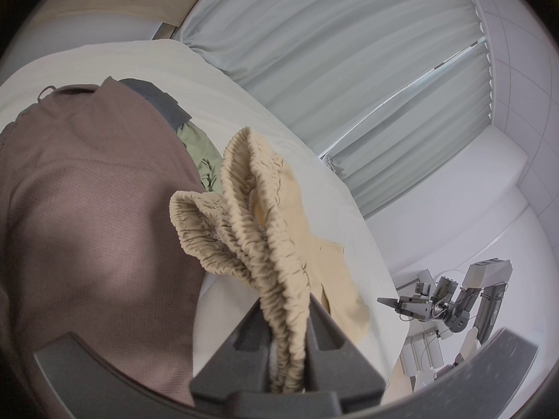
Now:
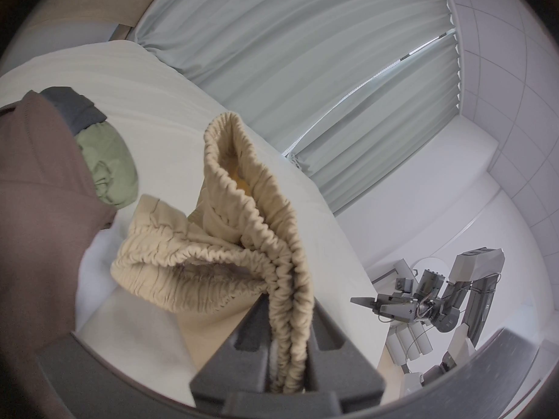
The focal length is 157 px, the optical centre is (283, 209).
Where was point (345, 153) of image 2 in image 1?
[379, 158]
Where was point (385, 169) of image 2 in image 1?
[417, 176]
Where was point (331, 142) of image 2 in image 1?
[367, 147]
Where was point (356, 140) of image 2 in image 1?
[391, 146]
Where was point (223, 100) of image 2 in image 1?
[266, 103]
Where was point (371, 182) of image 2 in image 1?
[403, 188]
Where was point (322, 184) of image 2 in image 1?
[355, 187]
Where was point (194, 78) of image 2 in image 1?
[239, 80]
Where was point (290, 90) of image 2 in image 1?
[330, 95]
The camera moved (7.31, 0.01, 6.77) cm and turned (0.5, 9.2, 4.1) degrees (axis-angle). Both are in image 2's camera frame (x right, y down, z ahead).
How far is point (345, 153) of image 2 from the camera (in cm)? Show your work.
Same point in image 1: (379, 158)
Lens distortion: too large to triangulate
Depth ≈ 153.5 cm
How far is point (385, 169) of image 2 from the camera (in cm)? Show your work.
Same point in image 1: (417, 176)
Lens distortion: too large to triangulate
Depth ≈ 183.4 cm
